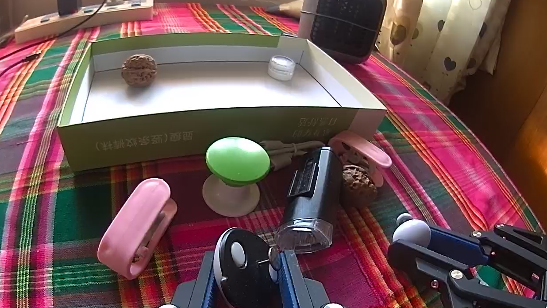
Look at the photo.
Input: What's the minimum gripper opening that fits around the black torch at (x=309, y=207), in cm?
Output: 2.8 centimetres
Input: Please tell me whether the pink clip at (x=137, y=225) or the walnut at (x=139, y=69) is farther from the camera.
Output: The walnut
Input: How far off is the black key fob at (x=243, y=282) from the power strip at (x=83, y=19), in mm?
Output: 459 millimetres
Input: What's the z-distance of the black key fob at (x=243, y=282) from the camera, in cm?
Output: 10.1 centimetres
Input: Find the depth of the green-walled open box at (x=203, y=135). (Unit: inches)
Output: 6.4 inches
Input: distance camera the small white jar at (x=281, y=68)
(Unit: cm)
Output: 25.7 centimetres
